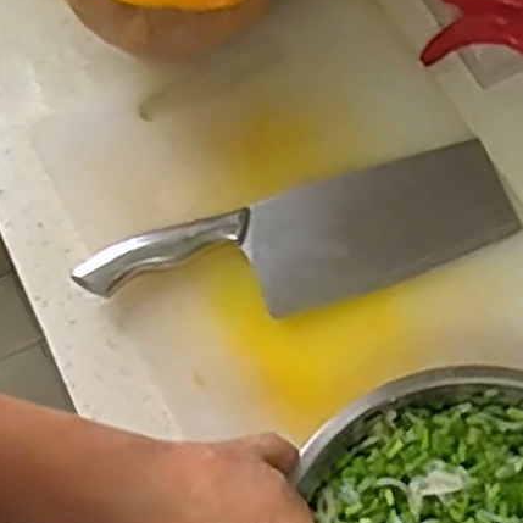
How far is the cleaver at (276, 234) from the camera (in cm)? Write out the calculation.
Endpoints: (82, 290), (493, 163)
Actual span ~ 29.6 cm
Span in pixels = sqrt((493 - 82)**2 + (290 - 163)**2) = 430 px
Focal length ~ 940 px
Distance from the camera = focal length * actual span / span in pixels = 940 * 29.6 / 430 = 64.7 cm
